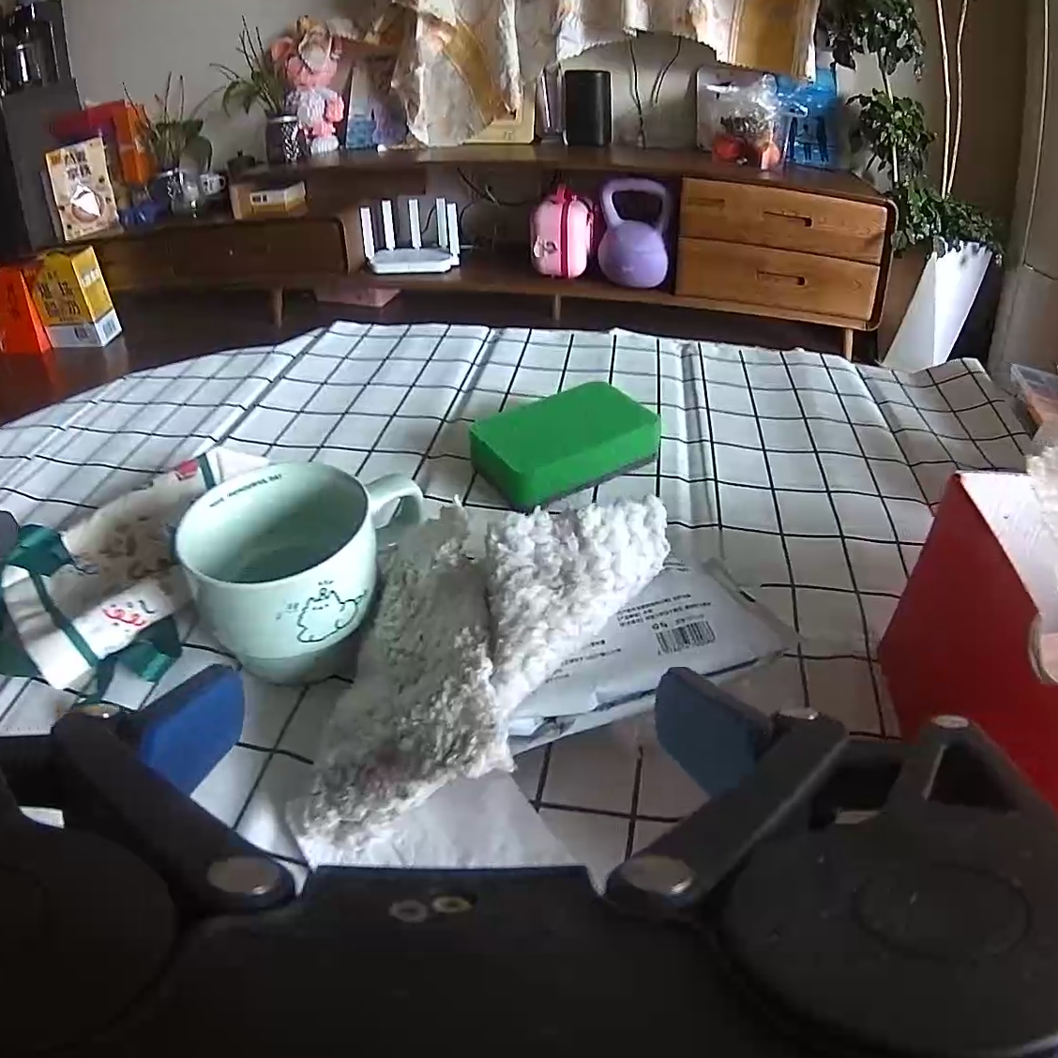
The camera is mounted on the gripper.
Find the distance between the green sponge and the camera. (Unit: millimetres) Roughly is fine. 392mm.
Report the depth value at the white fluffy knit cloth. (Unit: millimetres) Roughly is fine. 246mm.
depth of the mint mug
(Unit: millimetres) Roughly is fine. 328mm.
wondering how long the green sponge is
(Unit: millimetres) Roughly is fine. 111mm.
